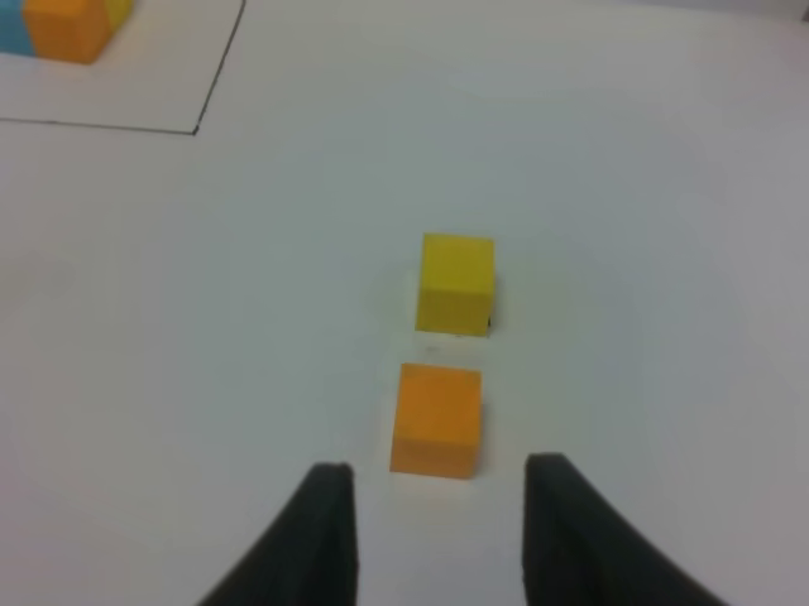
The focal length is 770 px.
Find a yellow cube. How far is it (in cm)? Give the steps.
Pixel: (456, 287)
Opposite edges: (452, 333), (461, 237)
Apparent size = √((461 - 452)² + (333 - 237)²) = 96 px
Actual size ≈ 5.4 cm
Depth = focal length · actual size / apparent size = 770 · 5.4 / 96 = 43.3 cm
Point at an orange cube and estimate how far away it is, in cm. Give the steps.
Pixel: (436, 429)
Opposite edges: (432, 475), (444, 367)
Apparent size = √((444 - 432)² + (475 - 367)²) = 109 px
Actual size ≈ 5.2 cm
Depth = focal length · actual size / apparent size = 770 · 5.2 / 109 = 36.7 cm
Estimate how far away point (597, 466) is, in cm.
38.4
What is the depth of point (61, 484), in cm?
35.9
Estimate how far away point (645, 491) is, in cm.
37.8
